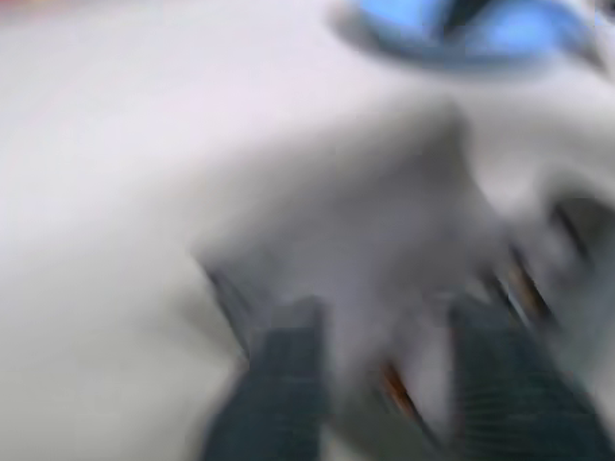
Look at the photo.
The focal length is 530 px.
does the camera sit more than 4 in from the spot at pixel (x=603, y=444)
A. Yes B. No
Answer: B.
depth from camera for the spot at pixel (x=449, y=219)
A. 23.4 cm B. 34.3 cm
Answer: A.
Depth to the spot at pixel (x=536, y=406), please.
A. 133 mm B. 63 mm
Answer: B.
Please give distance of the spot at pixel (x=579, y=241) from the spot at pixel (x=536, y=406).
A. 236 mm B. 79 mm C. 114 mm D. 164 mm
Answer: D.
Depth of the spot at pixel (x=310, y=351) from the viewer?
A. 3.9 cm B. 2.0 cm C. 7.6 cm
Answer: C.
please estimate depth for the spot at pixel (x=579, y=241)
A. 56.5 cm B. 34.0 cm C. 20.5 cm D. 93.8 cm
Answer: C.
